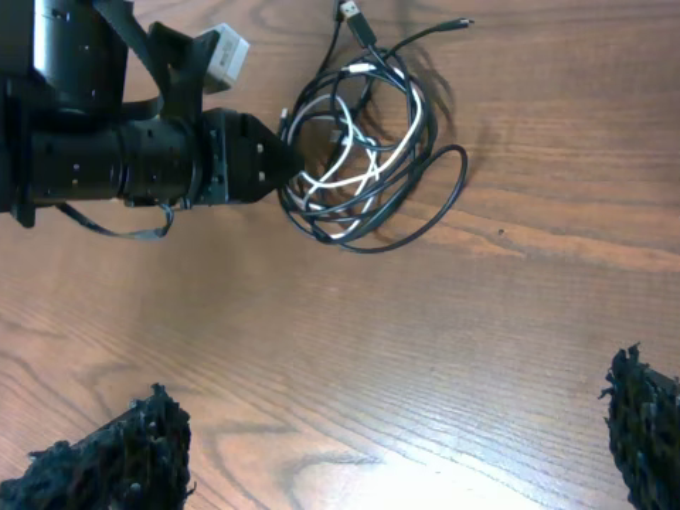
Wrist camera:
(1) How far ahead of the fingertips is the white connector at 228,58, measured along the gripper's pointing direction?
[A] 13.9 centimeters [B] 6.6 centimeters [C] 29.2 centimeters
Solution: C
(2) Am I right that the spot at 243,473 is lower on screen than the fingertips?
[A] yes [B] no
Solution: A
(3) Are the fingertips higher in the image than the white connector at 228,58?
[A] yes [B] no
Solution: B
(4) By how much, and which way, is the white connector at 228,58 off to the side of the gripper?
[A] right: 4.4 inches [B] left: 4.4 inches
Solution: B
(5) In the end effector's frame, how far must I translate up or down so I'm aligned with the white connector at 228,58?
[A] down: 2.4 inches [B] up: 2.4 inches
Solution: B
